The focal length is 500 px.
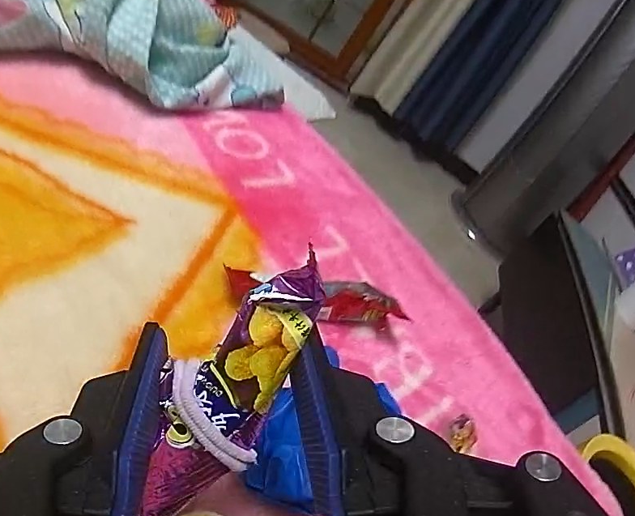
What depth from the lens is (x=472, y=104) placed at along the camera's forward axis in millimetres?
2028

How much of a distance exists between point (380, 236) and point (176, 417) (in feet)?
0.910

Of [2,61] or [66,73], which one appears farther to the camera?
[66,73]

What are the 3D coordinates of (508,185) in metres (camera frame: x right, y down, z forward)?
(0.763, -0.270, 1.860)

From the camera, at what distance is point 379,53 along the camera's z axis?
197.6 cm

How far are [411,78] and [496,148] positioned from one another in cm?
54.0

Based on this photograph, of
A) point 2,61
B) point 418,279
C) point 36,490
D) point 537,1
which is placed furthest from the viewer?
point 537,1

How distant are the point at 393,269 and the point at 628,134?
185.8 cm

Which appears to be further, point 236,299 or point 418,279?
point 418,279

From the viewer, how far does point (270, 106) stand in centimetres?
41.1

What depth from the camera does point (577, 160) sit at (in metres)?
1.741

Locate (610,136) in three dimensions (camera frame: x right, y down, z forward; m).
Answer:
(1.170, -0.435, 1.671)

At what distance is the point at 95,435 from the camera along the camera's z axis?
3.05 inches

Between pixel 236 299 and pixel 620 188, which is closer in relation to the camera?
pixel 236 299

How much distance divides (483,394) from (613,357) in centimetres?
75.9

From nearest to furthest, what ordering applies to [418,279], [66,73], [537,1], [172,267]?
[172,267] < [66,73] < [418,279] < [537,1]

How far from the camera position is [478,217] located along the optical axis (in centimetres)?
196.1

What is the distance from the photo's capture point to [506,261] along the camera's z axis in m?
1.499

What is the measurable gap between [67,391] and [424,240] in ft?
5.349

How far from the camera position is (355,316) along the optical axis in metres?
0.279

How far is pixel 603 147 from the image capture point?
170.4 cm

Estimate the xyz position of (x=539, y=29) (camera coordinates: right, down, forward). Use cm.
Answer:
(96.5, -90.2, 177.1)

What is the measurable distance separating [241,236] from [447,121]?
1.977 m
